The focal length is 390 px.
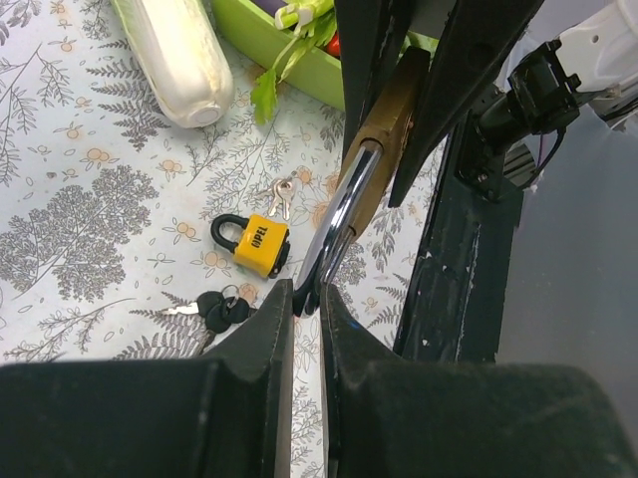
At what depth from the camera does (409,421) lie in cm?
3.4

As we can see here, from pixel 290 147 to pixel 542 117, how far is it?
0.968 ft

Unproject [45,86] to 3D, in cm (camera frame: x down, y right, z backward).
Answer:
(-13.3, -22.6, -32.9)

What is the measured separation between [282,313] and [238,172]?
290mm

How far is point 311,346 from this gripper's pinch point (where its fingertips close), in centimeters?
21.9

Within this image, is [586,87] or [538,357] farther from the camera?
[538,357]

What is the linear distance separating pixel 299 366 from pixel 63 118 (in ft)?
0.963

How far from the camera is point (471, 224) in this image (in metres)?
0.485

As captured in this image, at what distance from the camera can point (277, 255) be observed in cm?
33.4

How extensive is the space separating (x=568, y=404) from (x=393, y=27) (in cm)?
15.2

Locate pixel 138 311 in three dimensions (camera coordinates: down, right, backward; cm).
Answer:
(5.4, -13.6, -30.6)

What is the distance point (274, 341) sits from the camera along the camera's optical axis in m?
0.088

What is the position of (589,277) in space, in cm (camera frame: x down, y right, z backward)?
(5.0, 39.8, -55.2)

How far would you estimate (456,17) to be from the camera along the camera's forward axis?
0.117 m

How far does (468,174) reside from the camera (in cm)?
50.1

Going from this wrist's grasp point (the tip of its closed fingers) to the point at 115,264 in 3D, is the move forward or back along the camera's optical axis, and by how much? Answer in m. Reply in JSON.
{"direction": "forward", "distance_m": 0.160}

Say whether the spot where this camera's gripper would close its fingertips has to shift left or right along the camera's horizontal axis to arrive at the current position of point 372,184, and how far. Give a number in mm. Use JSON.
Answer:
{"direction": "right", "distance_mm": 23}

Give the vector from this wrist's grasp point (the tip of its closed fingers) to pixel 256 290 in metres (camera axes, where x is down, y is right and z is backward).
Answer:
(0.024, -0.047, -0.200)

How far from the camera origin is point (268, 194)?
38.2 centimetres

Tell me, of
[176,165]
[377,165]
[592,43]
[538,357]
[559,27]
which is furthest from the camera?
[559,27]

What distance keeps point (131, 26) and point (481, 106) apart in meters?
0.447

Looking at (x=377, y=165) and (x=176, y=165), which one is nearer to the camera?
(x=377, y=165)

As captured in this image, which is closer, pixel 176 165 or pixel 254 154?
pixel 176 165

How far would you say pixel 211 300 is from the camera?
0.325m

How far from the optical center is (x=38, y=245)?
0.292 m

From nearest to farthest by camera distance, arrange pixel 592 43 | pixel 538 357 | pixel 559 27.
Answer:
pixel 592 43 → pixel 538 357 → pixel 559 27

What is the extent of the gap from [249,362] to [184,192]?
11.89 inches
